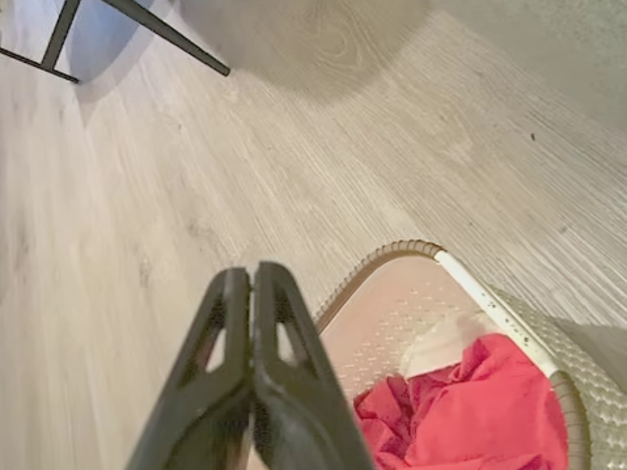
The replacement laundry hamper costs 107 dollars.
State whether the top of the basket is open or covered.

Open

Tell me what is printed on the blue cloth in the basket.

The cloth is red, not blue, with no visible print.

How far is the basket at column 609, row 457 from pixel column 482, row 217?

0.28 meters

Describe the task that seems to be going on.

The gripper seems to be putting cloth into a basket or taking it out.

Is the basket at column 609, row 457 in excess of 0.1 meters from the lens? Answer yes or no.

yes

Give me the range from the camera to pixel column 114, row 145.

1.45 meters

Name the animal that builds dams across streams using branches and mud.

The beaver

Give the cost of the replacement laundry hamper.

The replacement laundry hamper costs 107 dollars.

